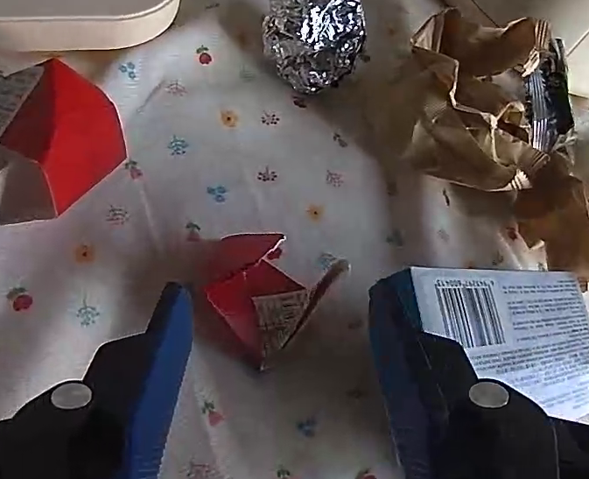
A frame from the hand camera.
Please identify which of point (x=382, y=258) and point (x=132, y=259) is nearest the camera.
Point (x=132, y=259)
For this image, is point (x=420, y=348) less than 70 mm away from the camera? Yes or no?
No
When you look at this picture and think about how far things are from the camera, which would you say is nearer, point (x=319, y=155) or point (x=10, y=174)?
Point (x=10, y=174)
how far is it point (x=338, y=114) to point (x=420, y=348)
~159 mm
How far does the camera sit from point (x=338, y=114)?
~235 mm
